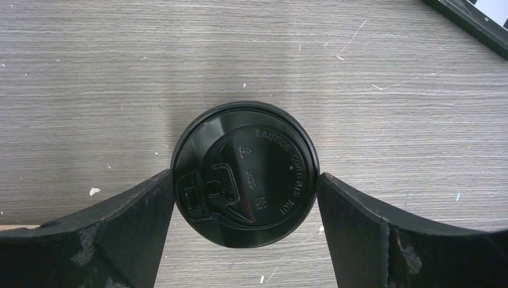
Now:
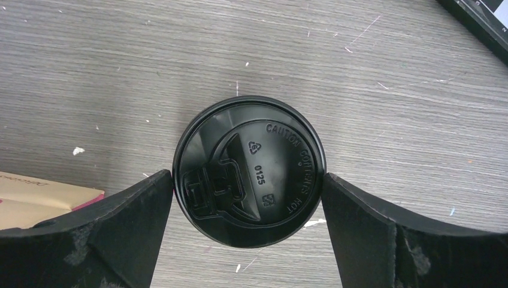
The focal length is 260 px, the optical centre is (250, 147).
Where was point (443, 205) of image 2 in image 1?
[449, 192]
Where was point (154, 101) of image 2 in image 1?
[160, 133]
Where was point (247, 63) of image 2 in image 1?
[244, 85]
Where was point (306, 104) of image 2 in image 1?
[306, 115]
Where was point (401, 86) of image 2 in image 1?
[394, 85]
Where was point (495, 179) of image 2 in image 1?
[494, 160]
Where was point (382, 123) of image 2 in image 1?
[381, 123]
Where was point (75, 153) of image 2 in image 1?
[91, 194]
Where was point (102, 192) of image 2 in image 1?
hidden
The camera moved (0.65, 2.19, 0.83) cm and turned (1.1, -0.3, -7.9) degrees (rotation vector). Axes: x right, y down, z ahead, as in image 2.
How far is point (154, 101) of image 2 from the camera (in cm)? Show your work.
Match in image 1: (160, 133)
Lens distortion: small
Without the rotation = (160, 133) rotated by (-1.1, 0.3, 7.9) degrees = (164, 126)
Parallax in y = 126 − 101 = 25 px
Pixels from centre = 126 − 147 = -21 px
Depth = (focal length × move down − pixels from centre × move ahead) ÷ parallax = (260 × 2.19 − (-21) × 0.83) ÷ 25 = (569.4 − (-17.43)) ÷ 25 = 586.83 ÷ 25 = 23.5 cm
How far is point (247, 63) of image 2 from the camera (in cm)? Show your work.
Match in image 1: (244, 85)
Lens distortion: small
Without the rotation = (244, 85) rotated by (-1.1, 0.3, 7.9) degrees = (254, 90)
Parallax in y = 90 − 63 = 27 px
Pixels from centre = 90 − 147 = -57 px
Depth = (focal length × move down − pixels from centre × move ahead) ÷ parallax = (260 × 2.19 − (-57) × 0.83) ÷ 27 = (569.4 − (-47.31)) ÷ 27 = 616.71 ÷ 27 = 22.8 cm
